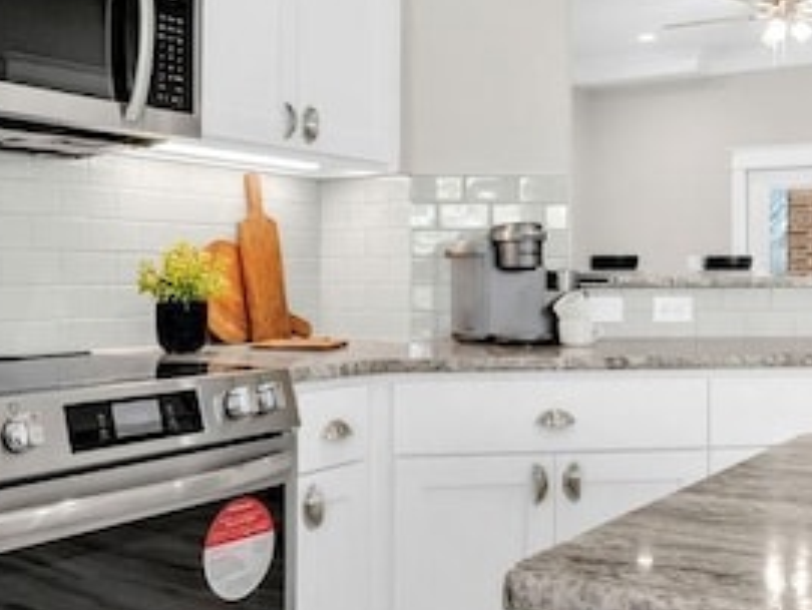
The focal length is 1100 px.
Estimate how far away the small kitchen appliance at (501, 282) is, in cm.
295.7
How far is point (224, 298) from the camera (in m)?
2.78
